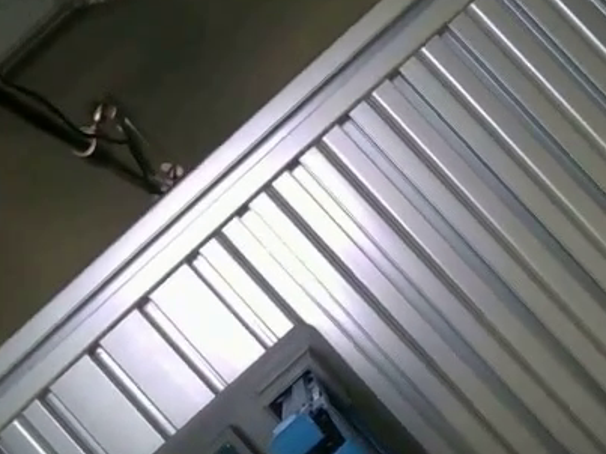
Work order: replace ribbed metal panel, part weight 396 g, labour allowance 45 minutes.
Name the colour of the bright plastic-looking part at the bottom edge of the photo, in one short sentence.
The part at the bottom edge is blue.
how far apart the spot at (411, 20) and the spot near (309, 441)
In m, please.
0.273 m
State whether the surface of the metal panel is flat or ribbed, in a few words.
Ribbed, with parallel ridges
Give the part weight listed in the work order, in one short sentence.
The listed part weight is 396 g.
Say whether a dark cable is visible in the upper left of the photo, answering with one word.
Yes
